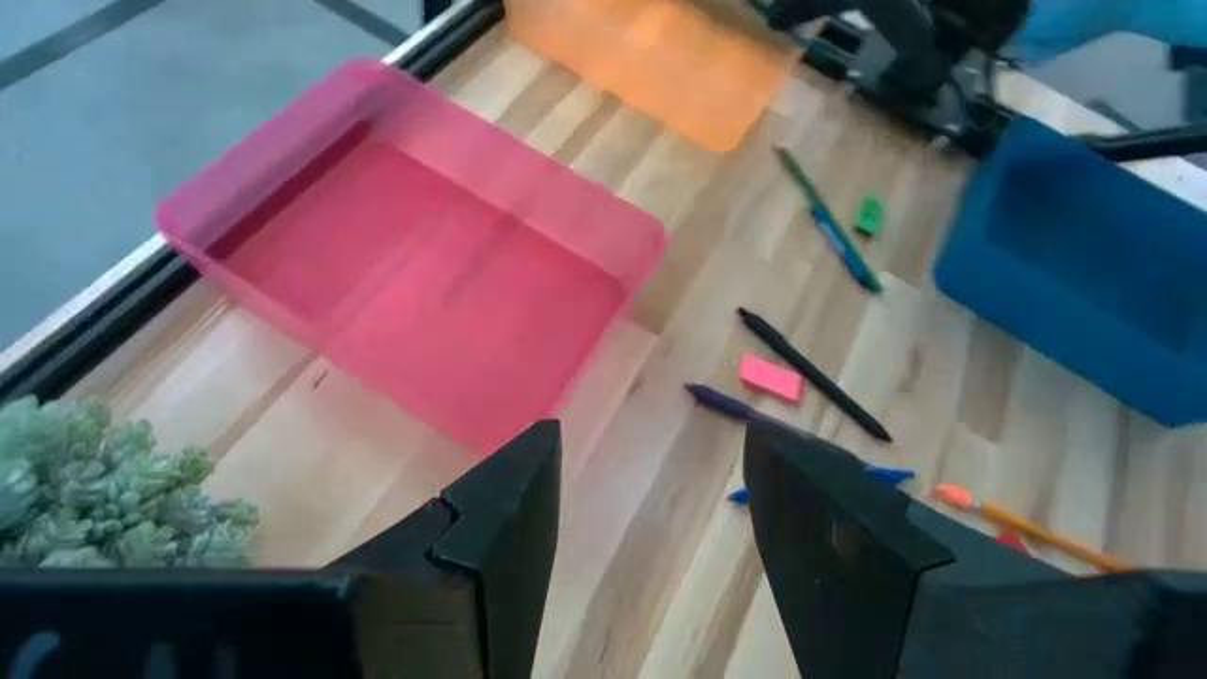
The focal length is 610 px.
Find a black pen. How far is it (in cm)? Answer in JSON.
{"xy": [777, 342], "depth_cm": 46.1}
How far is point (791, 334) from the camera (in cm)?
47.2
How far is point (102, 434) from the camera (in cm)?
25.7
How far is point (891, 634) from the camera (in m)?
0.063
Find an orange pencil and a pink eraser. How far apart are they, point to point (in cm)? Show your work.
Orange pencil: at (953, 493), depth ≈ 43.0 cm
Pink eraser: at (760, 374), depth ≈ 44.5 cm
Offset in the image plane ≈ 15.8 cm
Depth offset = 44.5 − 43.0 = 1.5 cm
Straight-line distance = √(offset in the image plane² + depth offset²) = √(15.8² + 1.5²) = 15.9 cm
